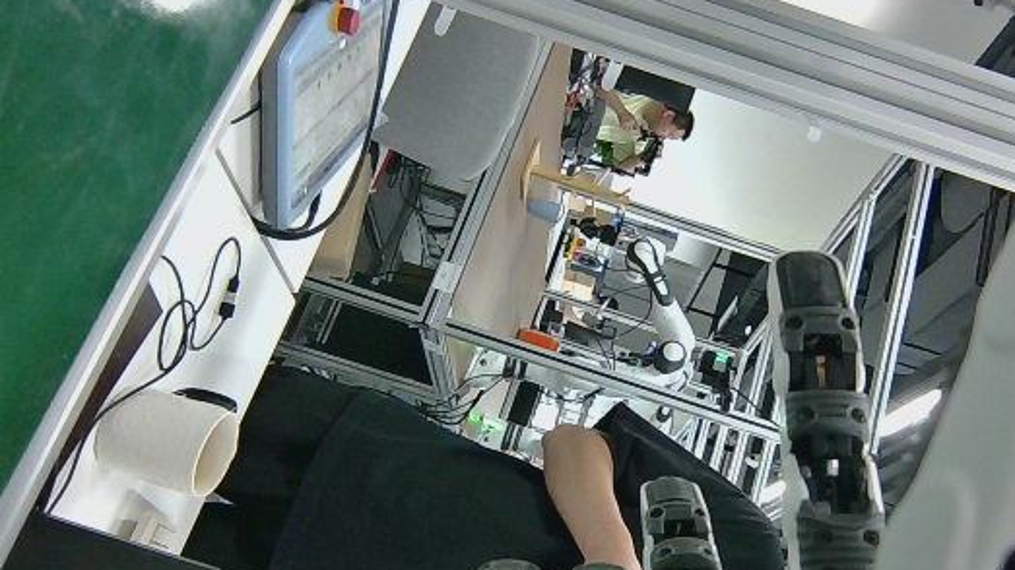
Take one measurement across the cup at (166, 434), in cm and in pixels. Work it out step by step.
Real span ≈ 8.5 cm
Edge pixels: (155, 482), (177, 394)
Span in the image = √((177 − 155)² + (482 − 394)²) = 91 px
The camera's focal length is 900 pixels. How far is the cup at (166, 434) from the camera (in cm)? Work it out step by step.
Depth = focal length × real span ÷ span in the image = 900 × 8.5 ÷ 91 = 84.1 cm
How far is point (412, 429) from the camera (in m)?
1.189
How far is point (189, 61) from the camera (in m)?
0.233
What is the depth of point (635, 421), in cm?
129.0
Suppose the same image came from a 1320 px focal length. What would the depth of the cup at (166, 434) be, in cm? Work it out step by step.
Depth = focal length × real span ÷ span in the image = 1320 × 8.5 ÷ 91 = 123.3 cm
